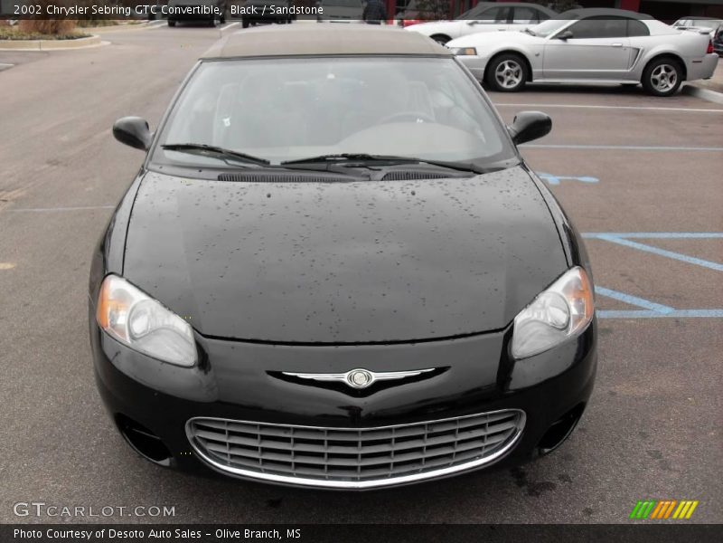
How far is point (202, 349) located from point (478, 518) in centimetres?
114

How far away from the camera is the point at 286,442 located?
230 centimetres

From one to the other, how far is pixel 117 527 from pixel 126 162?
6051mm

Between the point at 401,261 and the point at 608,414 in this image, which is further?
the point at 608,414

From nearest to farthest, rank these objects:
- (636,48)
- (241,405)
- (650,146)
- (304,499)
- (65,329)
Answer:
(241,405) → (304,499) → (65,329) → (650,146) → (636,48)

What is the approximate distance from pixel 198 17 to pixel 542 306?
3479cm

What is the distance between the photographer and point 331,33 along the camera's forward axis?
4.38 m

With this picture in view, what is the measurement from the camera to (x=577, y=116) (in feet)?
37.7

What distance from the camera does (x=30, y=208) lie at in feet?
20.6

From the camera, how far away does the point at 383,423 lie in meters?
2.24

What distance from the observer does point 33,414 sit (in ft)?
10.4

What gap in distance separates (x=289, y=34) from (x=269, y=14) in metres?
29.0

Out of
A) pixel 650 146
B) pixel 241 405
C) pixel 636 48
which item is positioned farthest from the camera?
pixel 636 48

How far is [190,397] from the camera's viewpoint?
2289 mm

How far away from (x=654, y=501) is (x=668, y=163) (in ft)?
21.5

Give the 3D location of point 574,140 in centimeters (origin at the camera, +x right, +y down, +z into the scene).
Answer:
(280, -172, 956)

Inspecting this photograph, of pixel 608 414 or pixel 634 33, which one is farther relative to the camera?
pixel 634 33

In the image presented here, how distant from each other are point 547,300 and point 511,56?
12.0 metres

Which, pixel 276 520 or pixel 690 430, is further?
pixel 690 430

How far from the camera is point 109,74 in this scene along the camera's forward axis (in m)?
15.5

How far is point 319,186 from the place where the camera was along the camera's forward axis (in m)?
3.13

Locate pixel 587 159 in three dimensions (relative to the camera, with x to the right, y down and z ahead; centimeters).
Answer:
(264, -130, 845)

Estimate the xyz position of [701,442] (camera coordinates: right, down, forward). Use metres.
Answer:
(1.42, 0.71, 3.03)
